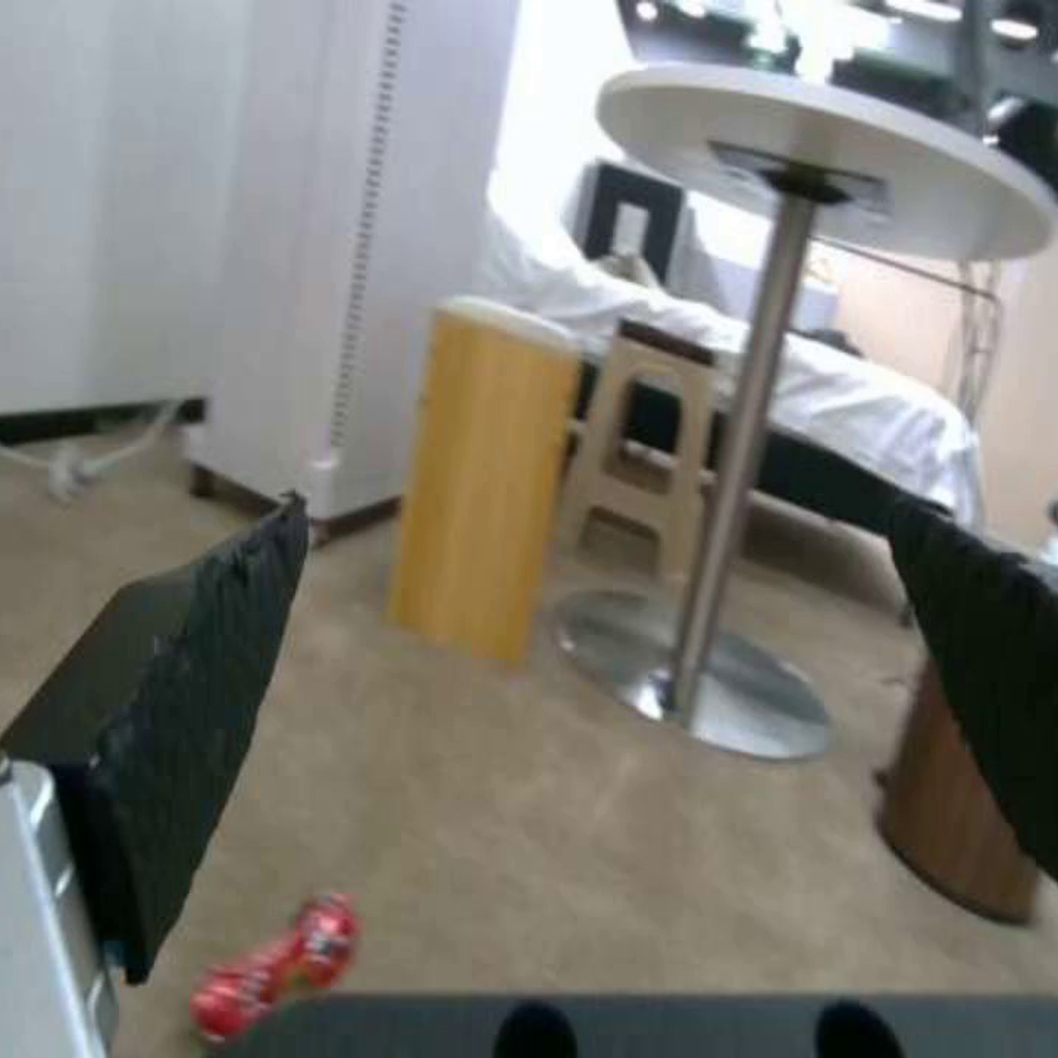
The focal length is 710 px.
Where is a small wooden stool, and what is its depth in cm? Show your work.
Location: (642, 350)
Edges: (585, 430), (703, 466)
Size in pixels = √((703 - 585)² + (466 - 430)²) = 123 px
True size ≈ 31.6 cm
Distance from the camera = focal length · true size / size in pixels = 710 · 31.6 / 123 = 182.4 cm
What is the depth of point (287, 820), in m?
0.628
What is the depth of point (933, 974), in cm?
75.2
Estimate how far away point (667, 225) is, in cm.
358.4
